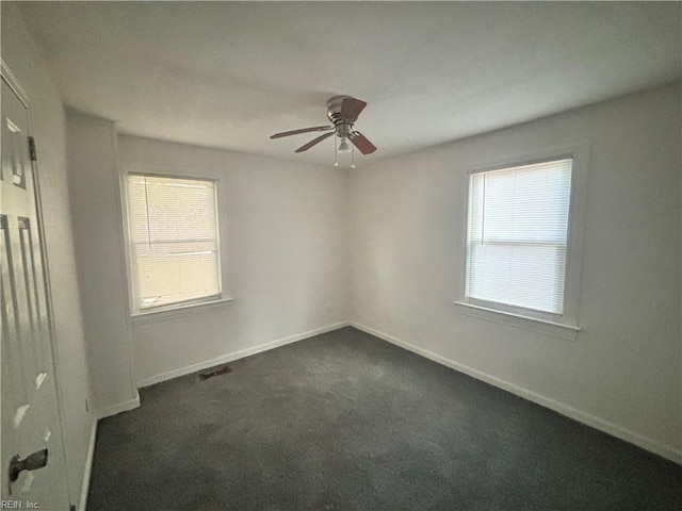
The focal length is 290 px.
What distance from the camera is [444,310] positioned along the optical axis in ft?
10.7

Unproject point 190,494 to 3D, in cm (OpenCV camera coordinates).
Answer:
(-89, 141, 171)

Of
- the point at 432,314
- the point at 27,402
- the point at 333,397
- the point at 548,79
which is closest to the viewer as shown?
the point at 27,402

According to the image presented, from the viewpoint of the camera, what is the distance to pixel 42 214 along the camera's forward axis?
4.41 ft

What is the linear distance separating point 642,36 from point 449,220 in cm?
190

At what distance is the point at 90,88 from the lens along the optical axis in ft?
5.94

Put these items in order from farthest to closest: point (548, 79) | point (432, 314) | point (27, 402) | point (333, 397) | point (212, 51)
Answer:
1. point (432, 314)
2. point (333, 397)
3. point (548, 79)
4. point (212, 51)
5. point (27, 402)

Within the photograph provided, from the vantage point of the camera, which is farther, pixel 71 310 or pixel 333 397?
pixel 333 397

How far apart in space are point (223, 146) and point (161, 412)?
2.58 meters

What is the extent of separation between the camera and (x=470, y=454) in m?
2.01

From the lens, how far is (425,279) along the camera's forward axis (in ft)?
11.2

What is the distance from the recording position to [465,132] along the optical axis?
272 centimetres

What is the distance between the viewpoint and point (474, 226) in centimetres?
296

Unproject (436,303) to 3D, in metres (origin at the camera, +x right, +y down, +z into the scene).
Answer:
(1.10, 0.56, 3.34)

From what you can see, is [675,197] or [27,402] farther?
[675,197]

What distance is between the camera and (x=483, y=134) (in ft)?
9.11

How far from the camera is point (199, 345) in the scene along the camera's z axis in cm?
321

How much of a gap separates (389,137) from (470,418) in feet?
8.54

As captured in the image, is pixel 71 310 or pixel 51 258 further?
pixel 71 310

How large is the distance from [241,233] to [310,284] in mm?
1213

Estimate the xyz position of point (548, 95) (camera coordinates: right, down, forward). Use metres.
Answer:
(1.40, -1.09, 1.97)

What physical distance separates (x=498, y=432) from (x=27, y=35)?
11.7ft

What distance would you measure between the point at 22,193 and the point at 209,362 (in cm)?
262
